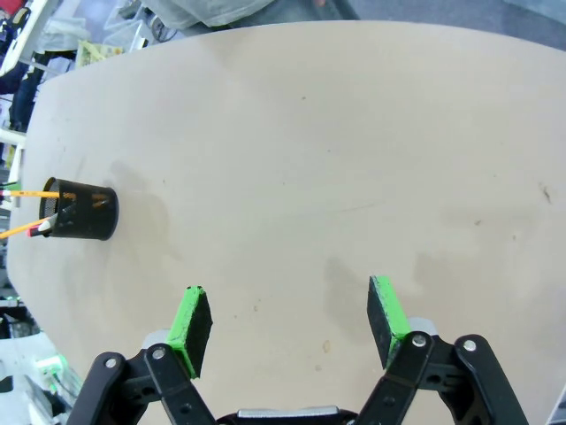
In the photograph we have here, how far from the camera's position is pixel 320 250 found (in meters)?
0.273

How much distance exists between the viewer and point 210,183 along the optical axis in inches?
13.21

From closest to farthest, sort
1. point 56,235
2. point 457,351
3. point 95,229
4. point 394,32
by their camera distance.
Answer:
point 457,351 < point 394,32 < point 56,235 < point 95,229

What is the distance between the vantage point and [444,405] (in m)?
0.208

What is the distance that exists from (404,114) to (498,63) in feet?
0.338

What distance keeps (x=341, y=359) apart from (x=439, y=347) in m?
0.183

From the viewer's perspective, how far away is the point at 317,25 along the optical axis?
0.293 meters

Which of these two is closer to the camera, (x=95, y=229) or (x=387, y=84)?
(x=387, y=84)

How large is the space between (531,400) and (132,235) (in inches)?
18.70

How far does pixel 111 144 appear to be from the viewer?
437mm

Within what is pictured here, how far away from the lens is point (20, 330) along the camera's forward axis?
6.863 feet

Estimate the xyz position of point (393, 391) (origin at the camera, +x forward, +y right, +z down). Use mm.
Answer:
(71, 28, 44)

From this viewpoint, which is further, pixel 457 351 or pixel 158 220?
pixel 158 220

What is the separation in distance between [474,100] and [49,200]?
0.514m

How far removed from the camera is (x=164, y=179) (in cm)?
36.9

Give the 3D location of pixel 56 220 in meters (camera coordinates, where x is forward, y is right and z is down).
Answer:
(0.335, -0.288, 0.001)

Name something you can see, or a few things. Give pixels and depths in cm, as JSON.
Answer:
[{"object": "holder", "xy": [82, 210], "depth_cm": 36.1}]

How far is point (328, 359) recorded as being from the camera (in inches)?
10.22
